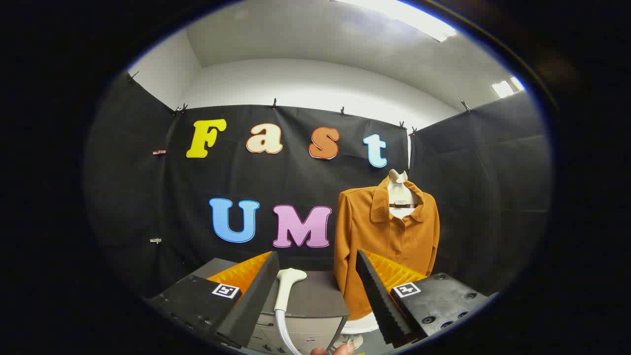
Q: I want to know how far the orange polo shirt located at column 384, row 236 is from the camera.
A: The depth of the orange polo shirt located at column 384, row 236 is 0.460 m.
Q: Find how much deeper the point at column 348, row 177 is than the mannequin bust located at column 398, row 183 in this image.
A: The depth of the point at column 348, row 177 exceeds that of the mannequin bust located at column 398, row 183 by 0.517 m.
Q: depth of the point at column 224, row 266
A: Along the camera's viewing axis, the point at column 224, row 266 is 0.507 m out.
Q: How far back from the lens is the point at column 335, row 113?
A: From the viewpoint of this photo, the point at column 335, row 113 is 1.090 m away.
